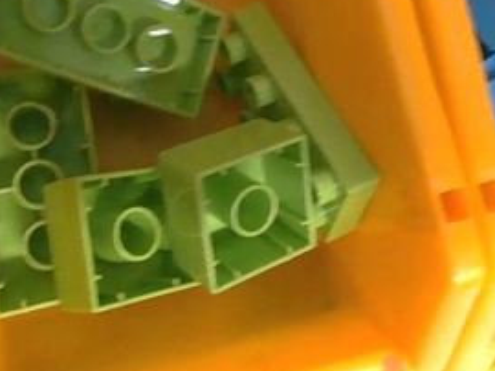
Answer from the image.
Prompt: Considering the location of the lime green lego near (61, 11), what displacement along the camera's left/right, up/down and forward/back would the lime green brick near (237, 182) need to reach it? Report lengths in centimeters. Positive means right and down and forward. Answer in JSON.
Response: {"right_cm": -4.6, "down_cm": -4.3, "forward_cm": 1.3}

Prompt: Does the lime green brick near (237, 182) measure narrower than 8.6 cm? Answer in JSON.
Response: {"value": true}

